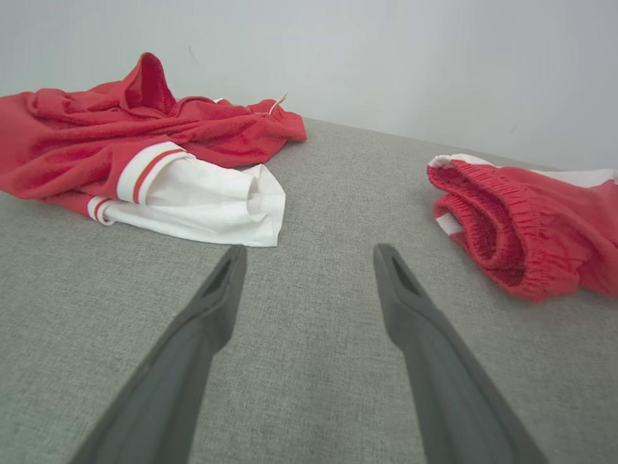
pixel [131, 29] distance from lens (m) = 0.553
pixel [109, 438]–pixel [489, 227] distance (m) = 0.233
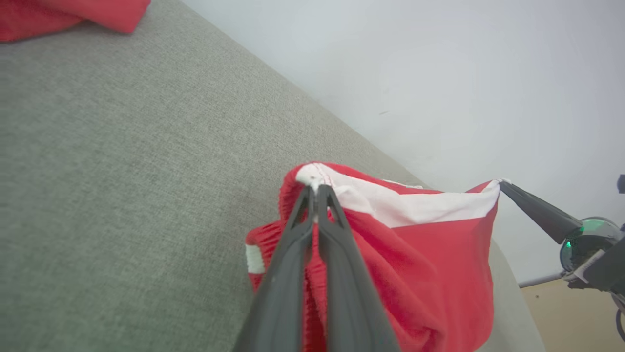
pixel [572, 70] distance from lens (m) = 0.411
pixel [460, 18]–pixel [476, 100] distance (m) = 0.166
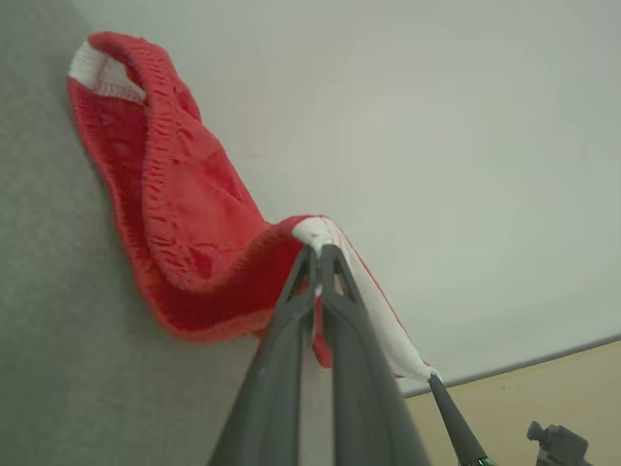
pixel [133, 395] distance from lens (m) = 0.123
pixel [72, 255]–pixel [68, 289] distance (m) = 0.015
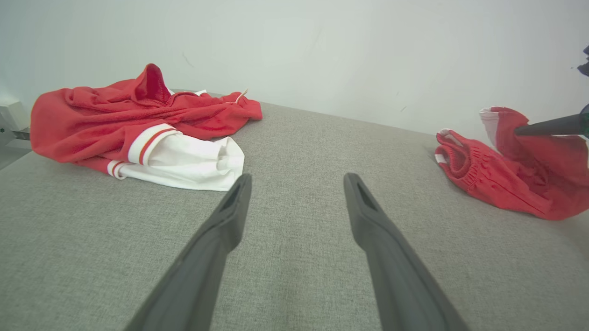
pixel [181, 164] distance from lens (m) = 0.229
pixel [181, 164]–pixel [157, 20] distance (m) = 0.523
